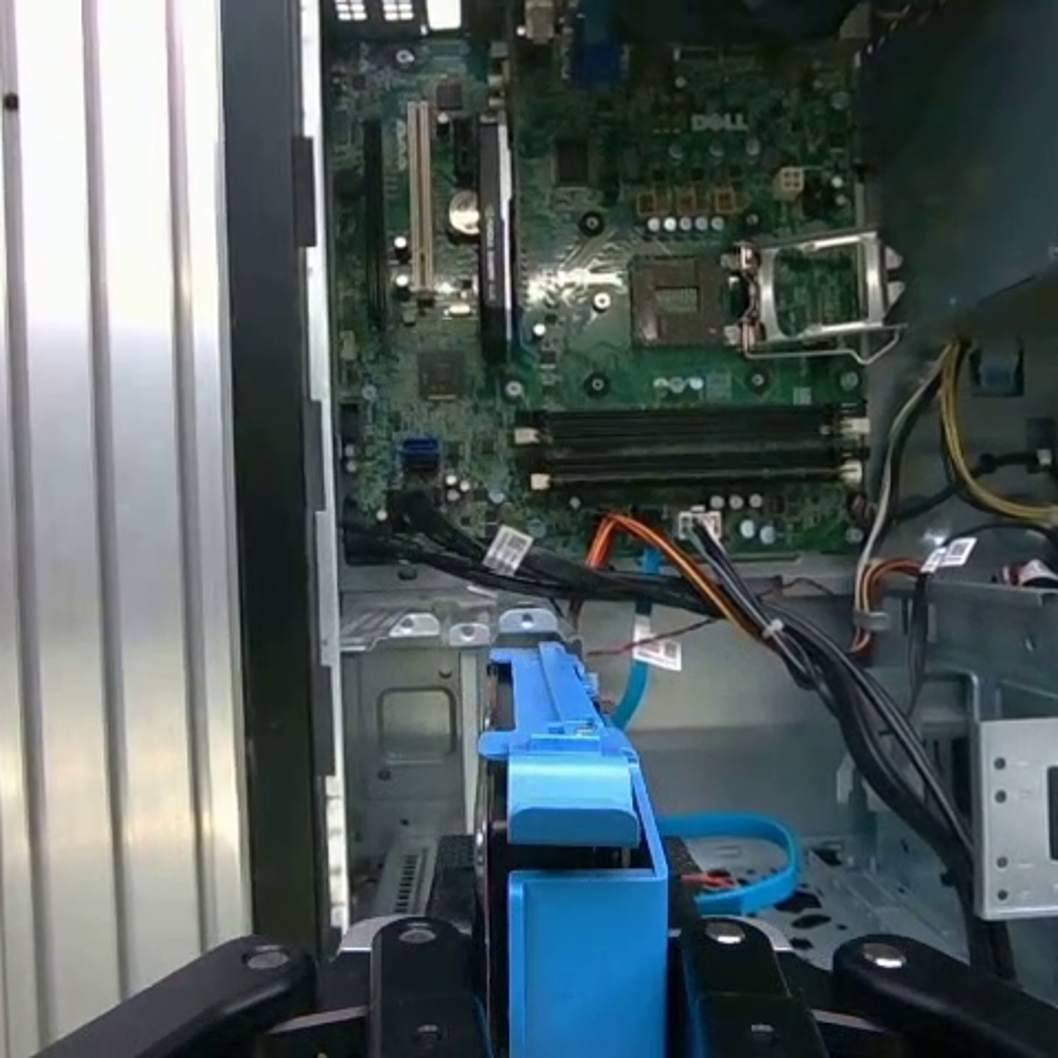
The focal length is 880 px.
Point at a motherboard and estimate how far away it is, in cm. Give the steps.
Pixel: (556, 358)
Edges: (597, 51), (597, 512)
Apparent span = 512 - 51 = 461 px
Actual span ~ 20.9 cm
Depth = focal length * actual span / apparent span = 880 * 20.9 / 461 = 39.9 cm
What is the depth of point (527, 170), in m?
0.405
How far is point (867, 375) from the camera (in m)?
0.418
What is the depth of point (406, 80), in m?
0.401
